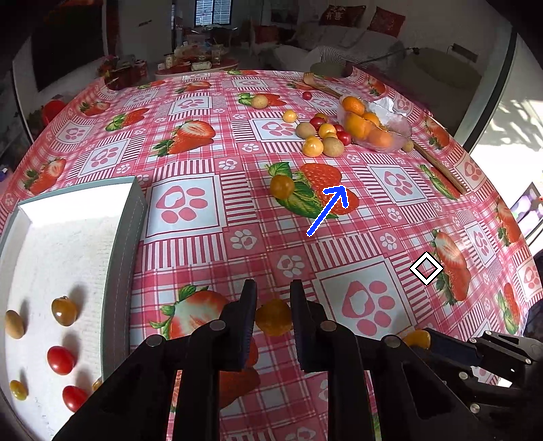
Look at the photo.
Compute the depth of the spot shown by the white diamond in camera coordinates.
About 16.3 centimeters from the camera.
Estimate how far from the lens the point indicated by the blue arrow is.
Depth: 20.6 centimeters.
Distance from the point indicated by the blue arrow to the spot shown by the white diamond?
About 11.9 centimeters, straight-line.
